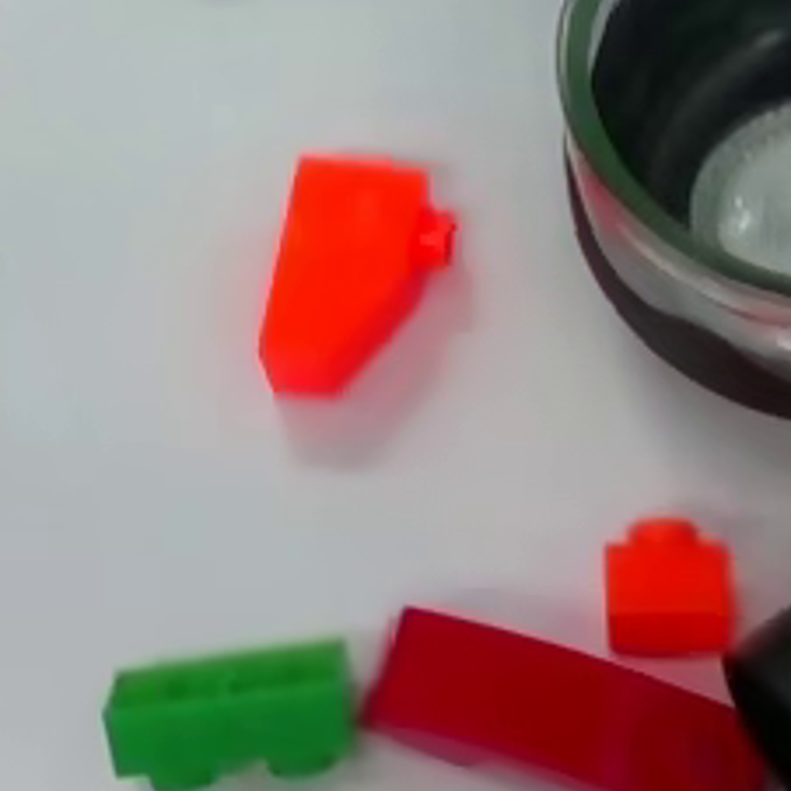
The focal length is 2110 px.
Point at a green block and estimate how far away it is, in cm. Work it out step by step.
Pixel: (187, 719)
Opposite edges: (106, 736), (356, 703)
Apparent size = √((356 − 106)² + (736 − 703)²) = 252 px
Physical size ≈ 3.2 cm
Distance from the camera = focal length × physical size ÷ apparent size = 2110 × 3.2 ÷ 252 = 26.8 cm
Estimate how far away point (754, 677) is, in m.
0.248
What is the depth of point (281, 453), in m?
0.297
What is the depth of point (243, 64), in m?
0.330
